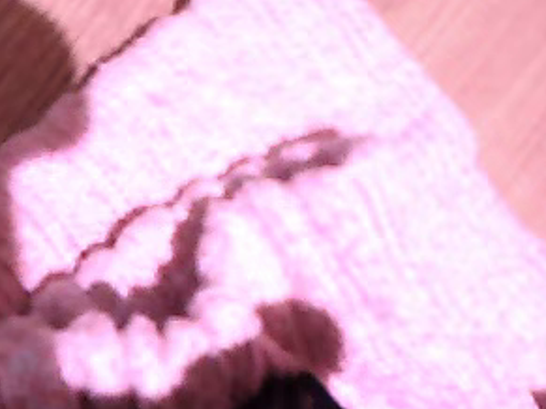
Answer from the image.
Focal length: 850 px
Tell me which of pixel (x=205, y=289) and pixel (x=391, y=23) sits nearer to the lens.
Pixel (x=205, y=289)

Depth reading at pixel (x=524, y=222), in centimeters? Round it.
16 cm

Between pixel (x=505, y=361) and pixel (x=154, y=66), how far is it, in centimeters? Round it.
8 cm

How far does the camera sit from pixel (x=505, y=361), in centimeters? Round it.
15 cm

